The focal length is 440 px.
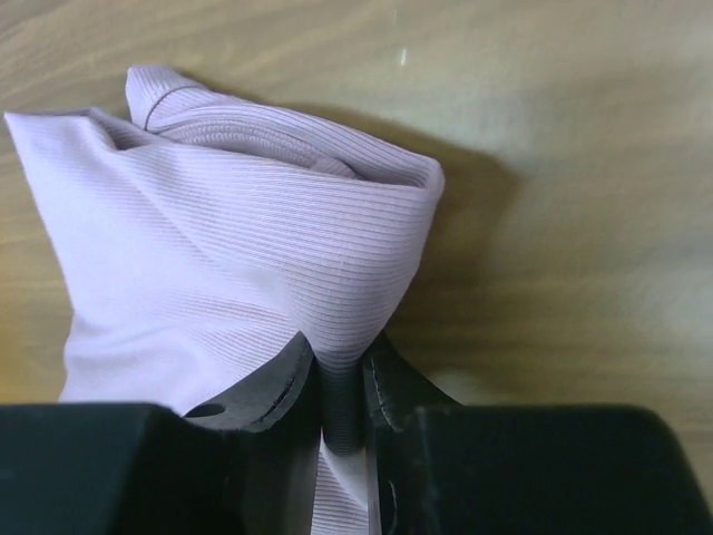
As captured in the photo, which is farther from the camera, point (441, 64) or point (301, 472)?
point (441, 64)

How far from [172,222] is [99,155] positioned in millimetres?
47

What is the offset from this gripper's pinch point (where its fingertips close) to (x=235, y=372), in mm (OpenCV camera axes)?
(-43, 20, 21)

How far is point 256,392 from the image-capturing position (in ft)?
0.276

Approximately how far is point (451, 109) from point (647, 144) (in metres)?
0.048

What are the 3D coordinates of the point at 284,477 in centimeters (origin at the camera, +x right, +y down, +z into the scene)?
(-1.1, 3.2, 6.7)

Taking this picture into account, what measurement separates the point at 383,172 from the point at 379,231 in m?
0.032

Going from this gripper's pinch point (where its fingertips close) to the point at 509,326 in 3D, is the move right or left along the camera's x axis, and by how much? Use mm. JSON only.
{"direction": "right", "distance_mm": 50}

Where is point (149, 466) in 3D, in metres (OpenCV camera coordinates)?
(-0.016, 0.015, 0.033)

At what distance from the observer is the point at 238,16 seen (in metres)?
0.148

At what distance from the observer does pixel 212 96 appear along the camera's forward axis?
157 mm

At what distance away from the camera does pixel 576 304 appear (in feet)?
0.389

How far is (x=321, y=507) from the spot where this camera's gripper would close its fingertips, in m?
0.067

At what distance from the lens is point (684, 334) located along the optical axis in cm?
10.8

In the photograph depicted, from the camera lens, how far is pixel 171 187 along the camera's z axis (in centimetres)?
14.6

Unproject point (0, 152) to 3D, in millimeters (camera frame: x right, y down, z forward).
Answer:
(-211, -70, 257)

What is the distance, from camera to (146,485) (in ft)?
0.107

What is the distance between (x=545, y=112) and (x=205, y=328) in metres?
0.138

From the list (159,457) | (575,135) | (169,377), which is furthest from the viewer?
(169,377)

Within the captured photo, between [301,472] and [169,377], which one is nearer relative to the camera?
[301,472]

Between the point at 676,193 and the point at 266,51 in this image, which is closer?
the point at 676,193

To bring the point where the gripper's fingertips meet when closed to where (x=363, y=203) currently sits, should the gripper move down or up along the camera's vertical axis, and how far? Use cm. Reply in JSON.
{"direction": "up", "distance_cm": 3.6}

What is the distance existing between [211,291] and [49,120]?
3.89 inches

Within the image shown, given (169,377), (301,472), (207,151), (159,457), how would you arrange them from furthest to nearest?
1. (169,377)
2. (207,151)
3. (301,472)
4. (159,457)

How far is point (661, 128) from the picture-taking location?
0.099m

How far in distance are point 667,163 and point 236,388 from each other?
0.353ft

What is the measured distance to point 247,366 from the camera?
0.548ft
